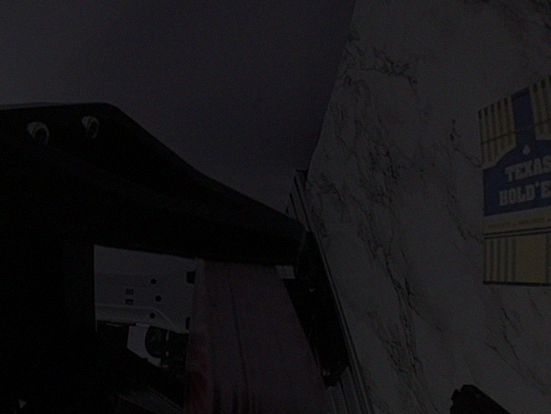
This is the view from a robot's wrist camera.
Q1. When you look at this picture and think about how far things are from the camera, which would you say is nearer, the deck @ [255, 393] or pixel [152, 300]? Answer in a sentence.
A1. The deck @ [255, 393] and pixel [152, 300] differ in depth, and the closer of them is the deck @ [255, 393].

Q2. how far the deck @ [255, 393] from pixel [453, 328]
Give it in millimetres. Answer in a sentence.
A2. distance from the deck @ [255, 393] to pixel [453, 328] is roughly 218mm

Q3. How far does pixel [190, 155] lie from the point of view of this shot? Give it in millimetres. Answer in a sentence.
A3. The distance between the lens and pixel [190, 155] is 582mm.

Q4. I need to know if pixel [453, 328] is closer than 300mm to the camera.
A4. Yep.

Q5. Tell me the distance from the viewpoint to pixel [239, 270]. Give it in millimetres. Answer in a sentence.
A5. The distance from the camera to pixel [239, 270] is 75mm.

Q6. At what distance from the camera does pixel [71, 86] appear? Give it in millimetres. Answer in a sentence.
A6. Pixel [71, 86] lies at roughly 485mm from the camera.

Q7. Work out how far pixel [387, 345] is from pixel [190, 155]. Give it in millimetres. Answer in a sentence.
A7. The segment joining pixel [387, 345] and pixel [190, 155] has a length of 400mm.

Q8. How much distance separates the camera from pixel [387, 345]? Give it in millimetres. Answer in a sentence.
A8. Seen from the camera, pixel [387, 345] lies at a depth of 300mm.

